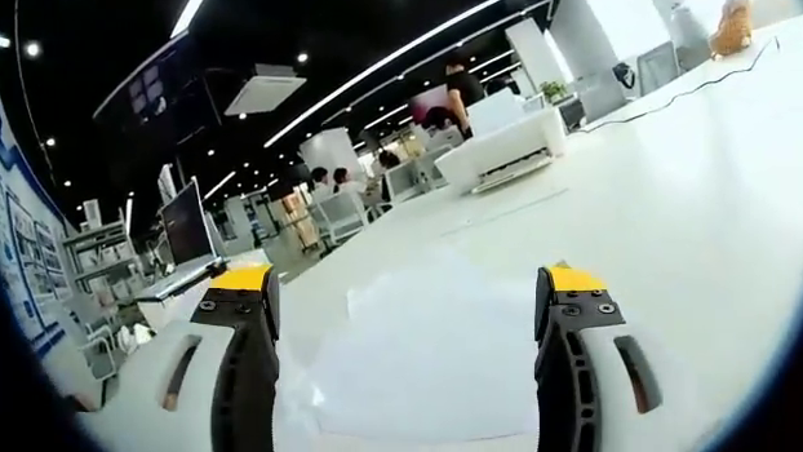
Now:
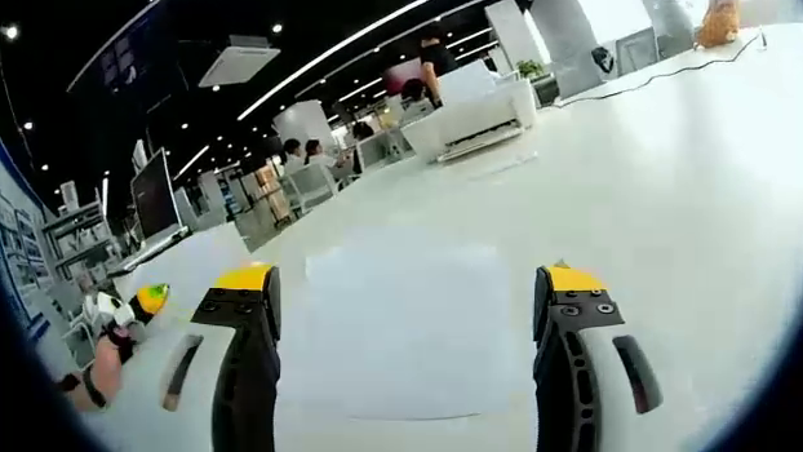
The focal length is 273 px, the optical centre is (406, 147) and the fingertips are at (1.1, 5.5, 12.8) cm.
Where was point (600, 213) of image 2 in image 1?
[630, 243]
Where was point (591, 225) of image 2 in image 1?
[622, 255]
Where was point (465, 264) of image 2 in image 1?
[489, 292]
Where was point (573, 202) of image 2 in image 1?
[605, 232]
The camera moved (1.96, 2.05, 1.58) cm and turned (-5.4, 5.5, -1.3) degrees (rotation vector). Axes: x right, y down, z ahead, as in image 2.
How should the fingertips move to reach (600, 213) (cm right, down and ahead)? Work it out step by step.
Same point in image 1: (630, 243)
Lens distortion: too large to triangulate
Depth ~ 22.0 cm
Right of the camera ~ 19.9 cm
Down from the camera ~ 6.8 cm
Offset = (right, down, depth) - fingertips = (19.9, 6.8, 22.0) - (1.1, 5.5, 12.8) = (18.8, 1.3, 9.2) cm
Between the fingers? no
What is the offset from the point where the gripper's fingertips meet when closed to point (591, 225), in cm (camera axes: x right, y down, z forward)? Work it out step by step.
Same point in image 1: (622, 255)
Lens distortion: too large to triangulate
Depth ~ 21.2 cm
Right of the camera ~ 18.1 cm
Down from the camera ~ 7.6 cm
Offset = (right, down, depth) - fingertips = (18.1, 7.6, 21.2) - (1.1, 5.5, 12.8) = (17.0, 2.1, 8.4) cm
Between the fingers? no
